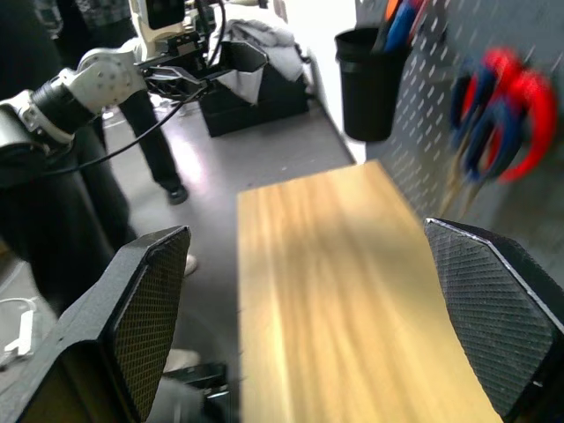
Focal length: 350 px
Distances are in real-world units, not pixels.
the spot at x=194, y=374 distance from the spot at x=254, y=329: 69cm
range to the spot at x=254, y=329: 44cm
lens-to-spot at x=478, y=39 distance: 28cm
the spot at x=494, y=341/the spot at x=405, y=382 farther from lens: the spot at x=405, y=382
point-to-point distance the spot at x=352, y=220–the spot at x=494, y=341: 49cm
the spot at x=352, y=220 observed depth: 56cm
